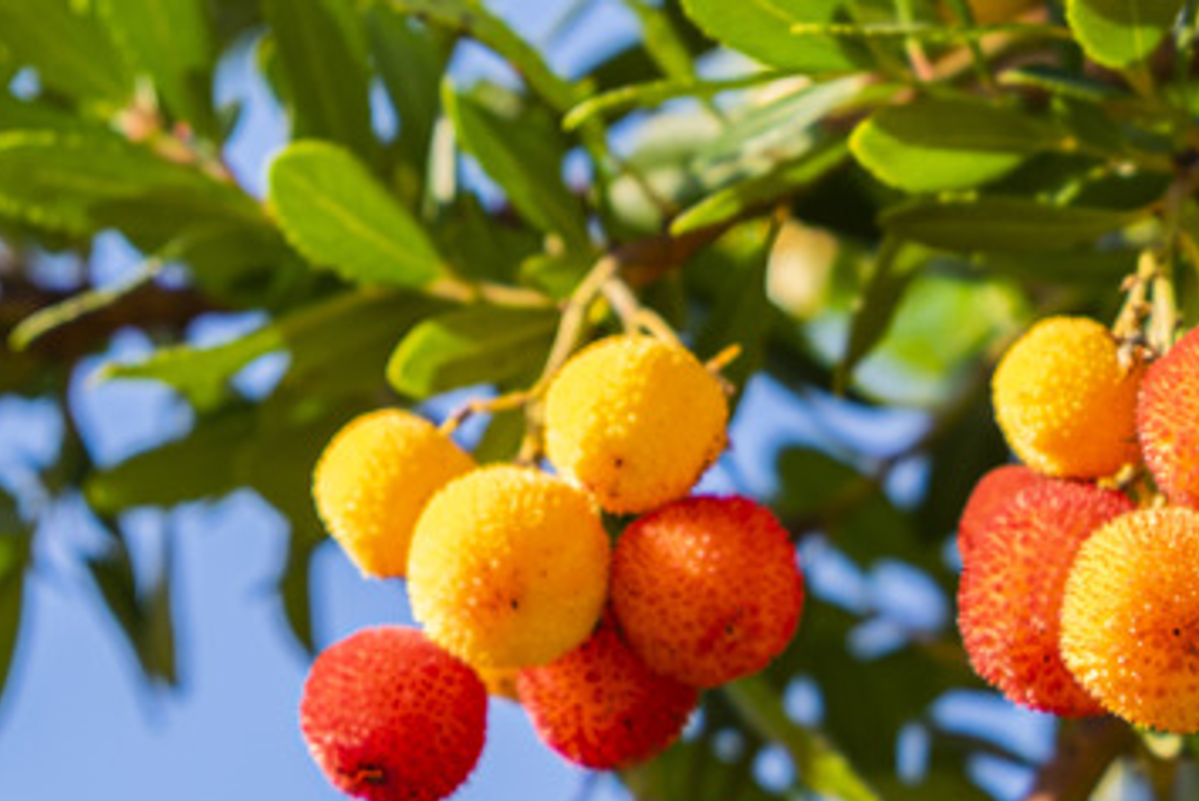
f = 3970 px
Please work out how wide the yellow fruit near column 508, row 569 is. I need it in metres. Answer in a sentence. From the image, the width of the yellow fruit near column 508, row 569 is estimated at 0.020m.
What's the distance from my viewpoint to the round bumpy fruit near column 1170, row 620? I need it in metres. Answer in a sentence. The distance from the camera to the round bumpy fruit near column 1170, row 620 is 0.359m.
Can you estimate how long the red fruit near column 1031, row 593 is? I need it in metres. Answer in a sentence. Measured end to end, the red fruit near column 1031, row 593 is approximately 0.021m.
